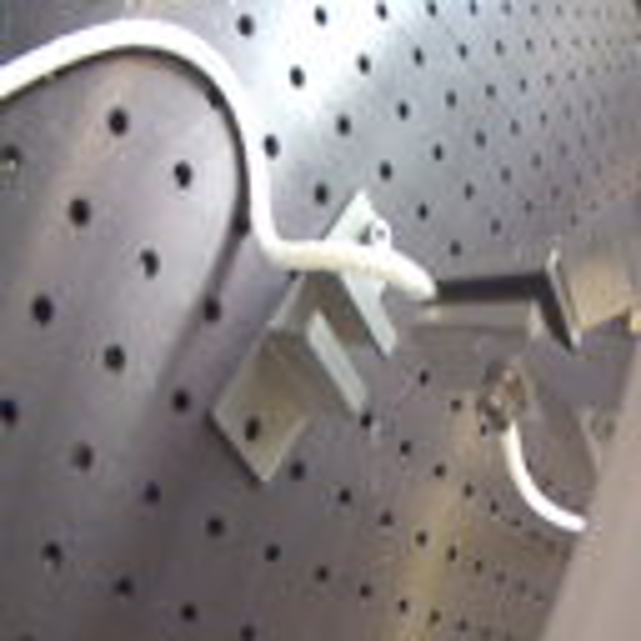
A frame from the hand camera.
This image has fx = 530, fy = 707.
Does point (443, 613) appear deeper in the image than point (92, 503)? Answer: yes
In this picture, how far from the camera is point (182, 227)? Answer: approximately 16.2 centimeters
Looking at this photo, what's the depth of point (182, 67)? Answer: approximately 16.1 centimeters
